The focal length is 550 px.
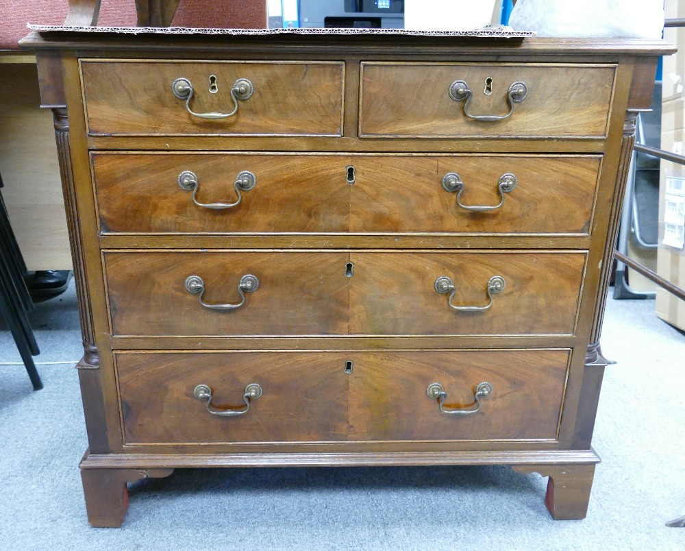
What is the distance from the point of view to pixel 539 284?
1.03 m

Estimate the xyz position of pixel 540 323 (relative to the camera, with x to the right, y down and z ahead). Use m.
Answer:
(0.38, 0.09, 1.06)

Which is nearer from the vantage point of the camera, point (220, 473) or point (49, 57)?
point (49, 57)

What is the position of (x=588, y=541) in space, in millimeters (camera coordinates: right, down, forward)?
(503, 542, 1120)

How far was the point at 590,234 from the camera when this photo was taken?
101 centimetres

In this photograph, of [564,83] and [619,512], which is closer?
[564,83]

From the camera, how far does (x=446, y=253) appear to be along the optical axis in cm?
101

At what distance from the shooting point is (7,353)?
183cm

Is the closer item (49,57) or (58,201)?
(49,57)

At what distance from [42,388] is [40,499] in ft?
1.68

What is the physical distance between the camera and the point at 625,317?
83.4 inches

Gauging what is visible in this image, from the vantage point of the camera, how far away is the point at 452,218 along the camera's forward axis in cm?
99

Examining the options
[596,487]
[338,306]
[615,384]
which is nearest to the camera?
[338,306]

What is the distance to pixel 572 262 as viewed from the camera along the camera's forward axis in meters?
1.02

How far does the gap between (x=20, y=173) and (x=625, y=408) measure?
2.05 metres

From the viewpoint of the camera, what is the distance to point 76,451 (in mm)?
1354

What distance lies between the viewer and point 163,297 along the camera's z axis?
1013mm

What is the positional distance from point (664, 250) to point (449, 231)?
143 centimetres

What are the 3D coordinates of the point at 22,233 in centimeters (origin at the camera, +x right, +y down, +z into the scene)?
(-111, -15, 191)

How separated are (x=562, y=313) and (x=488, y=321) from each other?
144mm

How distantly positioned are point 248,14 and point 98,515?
3.94ft

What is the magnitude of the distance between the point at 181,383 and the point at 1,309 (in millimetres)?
780

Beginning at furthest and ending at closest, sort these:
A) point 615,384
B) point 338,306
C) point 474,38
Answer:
point 615,384 → point 338,306 → point 474,38
